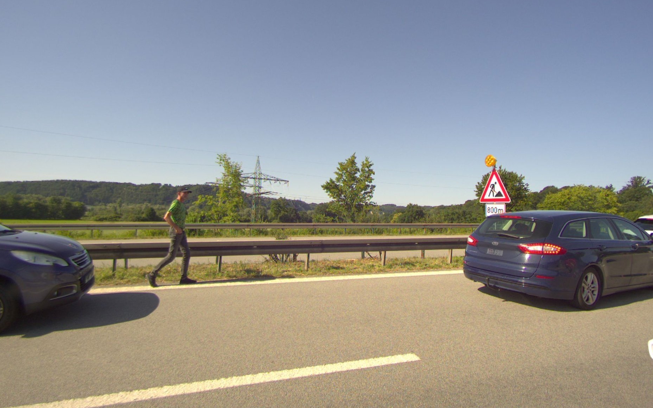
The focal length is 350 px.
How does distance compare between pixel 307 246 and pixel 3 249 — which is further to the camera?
pixel 307 246

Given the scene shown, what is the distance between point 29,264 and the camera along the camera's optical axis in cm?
396

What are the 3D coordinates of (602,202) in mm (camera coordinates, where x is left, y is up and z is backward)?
(-32220, 191, -40420)

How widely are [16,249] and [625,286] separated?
968 centimetres

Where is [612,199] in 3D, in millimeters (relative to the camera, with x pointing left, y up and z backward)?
(-32783, 467, -39536)

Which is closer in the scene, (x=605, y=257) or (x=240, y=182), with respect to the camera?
(x=605, y=257)

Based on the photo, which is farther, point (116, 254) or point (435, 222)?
point (435, 222)

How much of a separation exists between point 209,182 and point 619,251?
22377 mm

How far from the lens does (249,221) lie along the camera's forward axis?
20.4 metres

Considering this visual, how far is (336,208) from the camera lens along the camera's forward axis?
29.7 metres

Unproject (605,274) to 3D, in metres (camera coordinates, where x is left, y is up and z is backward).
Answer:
(-4.44, -1.08, -5.49)

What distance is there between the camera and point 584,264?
17.4 feet

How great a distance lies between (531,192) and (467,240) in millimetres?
38013

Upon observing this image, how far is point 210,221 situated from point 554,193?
40975 mm

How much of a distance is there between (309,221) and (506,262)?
54.6 ft

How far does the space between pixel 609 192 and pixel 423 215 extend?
26.8 m

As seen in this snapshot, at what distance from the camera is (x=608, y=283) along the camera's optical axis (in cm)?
574

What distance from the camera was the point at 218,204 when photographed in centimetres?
2351

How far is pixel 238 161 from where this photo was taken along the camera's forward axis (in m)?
25.0

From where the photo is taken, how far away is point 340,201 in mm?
29033

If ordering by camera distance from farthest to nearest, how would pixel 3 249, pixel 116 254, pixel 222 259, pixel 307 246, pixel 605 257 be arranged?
pixel 222 259 → pixel 307 246 → pixel 116 254 → pixel 605 257 → pixel 3 249

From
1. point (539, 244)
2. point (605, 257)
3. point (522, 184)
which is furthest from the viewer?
point (522, 184)

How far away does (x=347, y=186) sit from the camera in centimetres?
2928
